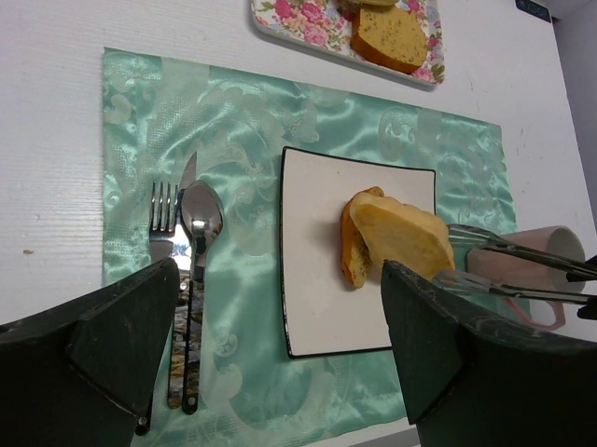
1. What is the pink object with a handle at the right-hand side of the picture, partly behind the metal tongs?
A mug
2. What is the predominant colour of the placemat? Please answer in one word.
Green
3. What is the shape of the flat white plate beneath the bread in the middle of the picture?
Roughly square
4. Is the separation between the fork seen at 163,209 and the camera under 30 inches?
yes
